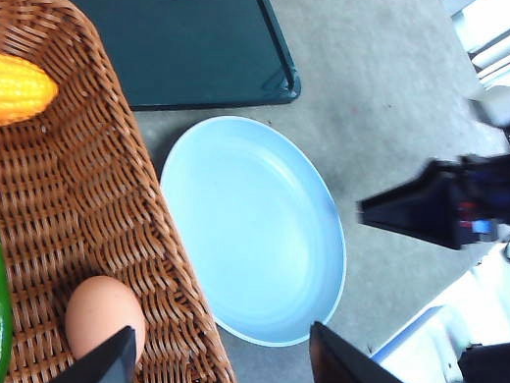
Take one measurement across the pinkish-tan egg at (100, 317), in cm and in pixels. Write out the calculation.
Actual span ~ 4.5 cm
Endpoints: (66, 316), (145, 319)
Span in the image = sqrt((145 - 66)**2 + (319 - 316)**2) = 79 px
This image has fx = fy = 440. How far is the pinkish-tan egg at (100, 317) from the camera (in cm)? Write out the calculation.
Depth = focal length * actual span / span in the image = 440 * 4.5 / 79 = 25.1 cm
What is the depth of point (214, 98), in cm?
41.6
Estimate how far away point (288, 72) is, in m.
0.496
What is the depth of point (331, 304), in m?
0.411
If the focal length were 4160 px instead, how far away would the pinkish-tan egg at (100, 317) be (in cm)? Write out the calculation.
Depth = focal length * actual span / span in the image = 4160 * 4.5 / 79 = 237.0 cm
